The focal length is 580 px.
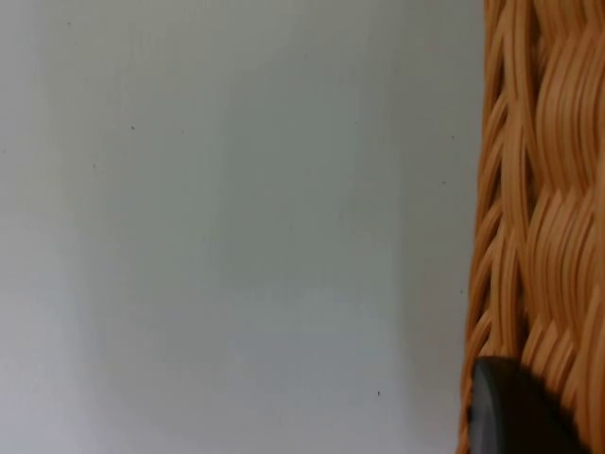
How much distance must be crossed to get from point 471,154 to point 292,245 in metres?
0.104

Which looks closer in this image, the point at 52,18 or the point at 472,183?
the point at 52,18

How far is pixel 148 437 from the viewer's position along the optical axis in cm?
23.7

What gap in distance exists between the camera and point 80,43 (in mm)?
217

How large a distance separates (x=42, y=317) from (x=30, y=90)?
8.3 cm

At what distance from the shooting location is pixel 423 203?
0.280 meters

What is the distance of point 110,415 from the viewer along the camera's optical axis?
0.230 m

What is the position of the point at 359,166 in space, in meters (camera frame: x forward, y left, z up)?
(0.265, -0.025, 0.032)

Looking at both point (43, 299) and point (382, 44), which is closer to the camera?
point (43, 299)

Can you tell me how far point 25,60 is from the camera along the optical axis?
210 mm

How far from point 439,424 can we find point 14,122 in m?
0.233

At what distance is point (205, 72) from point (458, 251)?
0.148 meters

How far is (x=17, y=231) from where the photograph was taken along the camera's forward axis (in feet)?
0.698

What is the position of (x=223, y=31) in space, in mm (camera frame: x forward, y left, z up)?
(237, 34, 84)

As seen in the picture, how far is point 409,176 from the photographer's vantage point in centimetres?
27.6

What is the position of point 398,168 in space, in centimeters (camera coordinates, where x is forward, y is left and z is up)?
(27.3, -4.3, 3.2)

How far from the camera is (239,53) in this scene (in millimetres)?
240

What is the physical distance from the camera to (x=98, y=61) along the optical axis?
0.219 m

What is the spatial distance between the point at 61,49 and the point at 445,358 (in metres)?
0.220

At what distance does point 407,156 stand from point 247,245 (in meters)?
0.089

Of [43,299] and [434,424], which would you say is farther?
[434,424]
